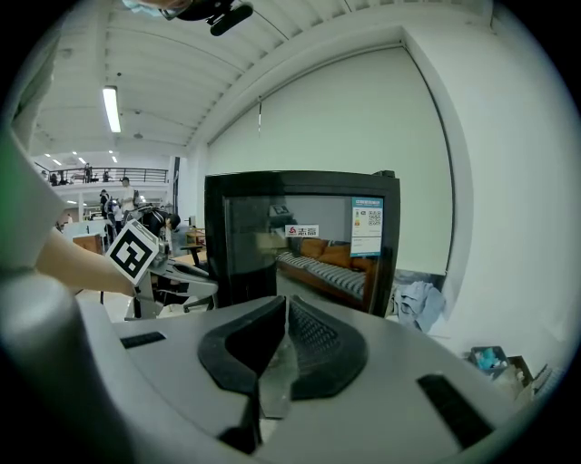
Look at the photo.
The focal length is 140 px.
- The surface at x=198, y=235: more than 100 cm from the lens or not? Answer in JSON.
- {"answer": true}
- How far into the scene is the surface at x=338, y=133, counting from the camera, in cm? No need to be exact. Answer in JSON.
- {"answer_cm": 95}
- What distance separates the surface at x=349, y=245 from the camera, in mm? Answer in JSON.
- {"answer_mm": 241}
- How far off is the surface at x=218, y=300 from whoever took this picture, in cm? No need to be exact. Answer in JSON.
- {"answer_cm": 25}
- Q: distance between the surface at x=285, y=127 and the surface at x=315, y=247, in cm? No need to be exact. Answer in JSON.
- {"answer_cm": 150}
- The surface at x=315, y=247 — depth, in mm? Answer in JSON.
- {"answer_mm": 244}
